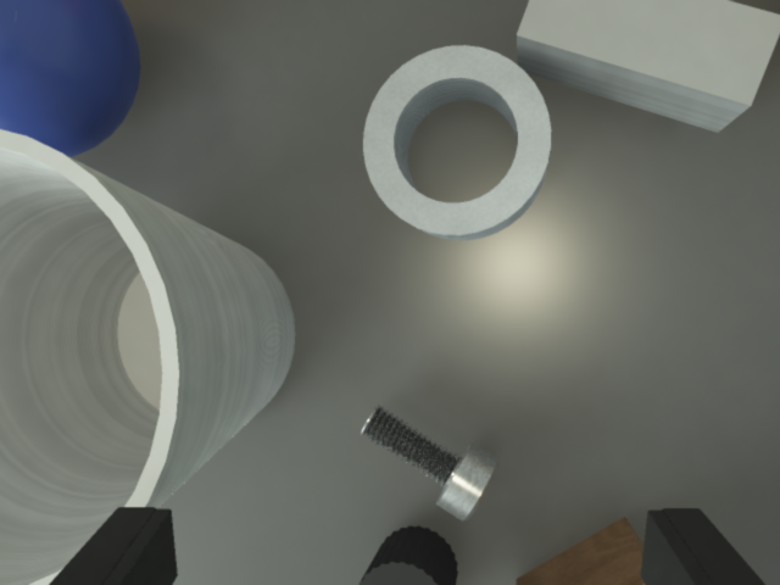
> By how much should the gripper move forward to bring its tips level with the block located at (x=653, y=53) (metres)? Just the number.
0.063
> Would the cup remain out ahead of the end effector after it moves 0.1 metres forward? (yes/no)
No
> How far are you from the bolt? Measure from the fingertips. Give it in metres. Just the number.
0.058
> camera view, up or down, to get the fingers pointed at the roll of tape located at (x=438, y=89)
up
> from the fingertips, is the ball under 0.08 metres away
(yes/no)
No
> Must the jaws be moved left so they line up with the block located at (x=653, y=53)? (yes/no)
No
